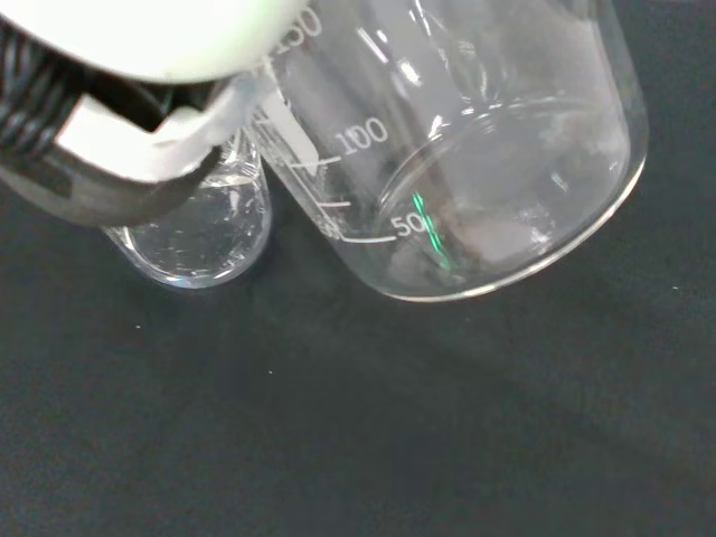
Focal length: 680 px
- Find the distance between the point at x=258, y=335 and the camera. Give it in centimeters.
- About 28 cm.
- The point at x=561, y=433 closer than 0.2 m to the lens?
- No
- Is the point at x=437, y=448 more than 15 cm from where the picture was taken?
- Yes
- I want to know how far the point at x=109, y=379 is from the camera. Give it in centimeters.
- Roughly 27 cm.
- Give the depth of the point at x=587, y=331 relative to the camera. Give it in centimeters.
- Approximately 29 cm.
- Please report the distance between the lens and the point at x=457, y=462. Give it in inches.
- Close to 11 in.
